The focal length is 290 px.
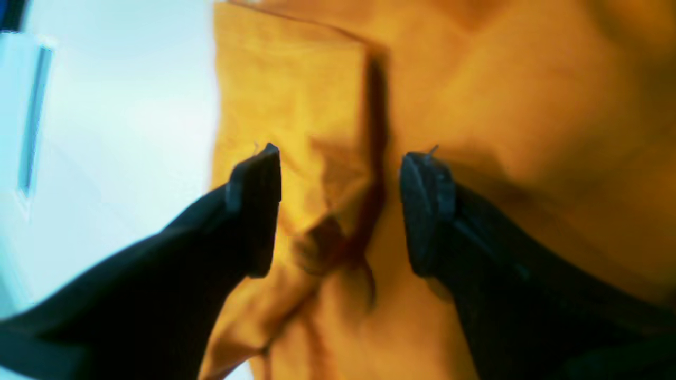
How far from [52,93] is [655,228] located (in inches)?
20.25

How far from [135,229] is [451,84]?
0.867ft

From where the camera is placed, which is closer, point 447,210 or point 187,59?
point 447,210

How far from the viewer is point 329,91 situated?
5.37 inches

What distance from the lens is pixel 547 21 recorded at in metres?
0.10

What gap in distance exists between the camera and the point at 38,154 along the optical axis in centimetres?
35.5

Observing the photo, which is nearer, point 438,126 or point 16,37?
point 438,126

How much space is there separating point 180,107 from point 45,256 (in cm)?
32.5

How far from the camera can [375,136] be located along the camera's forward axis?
0.13 metres

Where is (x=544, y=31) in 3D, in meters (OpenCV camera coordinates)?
(0.073, -0.059, 0.103)

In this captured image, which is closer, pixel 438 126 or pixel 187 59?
pixel 438 126

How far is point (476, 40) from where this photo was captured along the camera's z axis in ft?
0.38

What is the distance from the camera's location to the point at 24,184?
38.5 centimetres

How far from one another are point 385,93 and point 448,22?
0.04 m

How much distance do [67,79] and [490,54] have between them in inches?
16.15

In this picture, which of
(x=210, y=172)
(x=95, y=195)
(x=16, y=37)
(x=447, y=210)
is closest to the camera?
(x=447, y=210)

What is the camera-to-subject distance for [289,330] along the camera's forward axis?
160 mm

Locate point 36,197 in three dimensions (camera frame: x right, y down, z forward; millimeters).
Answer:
(-396, 5, 363)

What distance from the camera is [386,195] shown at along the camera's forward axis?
0.14 m

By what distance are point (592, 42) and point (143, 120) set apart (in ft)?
0.93

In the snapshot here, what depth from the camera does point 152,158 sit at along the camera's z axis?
0.23 metres

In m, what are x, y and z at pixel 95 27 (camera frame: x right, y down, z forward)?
(-0.237, -0.158, 0.269)

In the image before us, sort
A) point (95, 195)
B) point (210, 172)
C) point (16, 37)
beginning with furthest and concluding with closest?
point (16, 37)
point (95, 195)
point (210, 172)
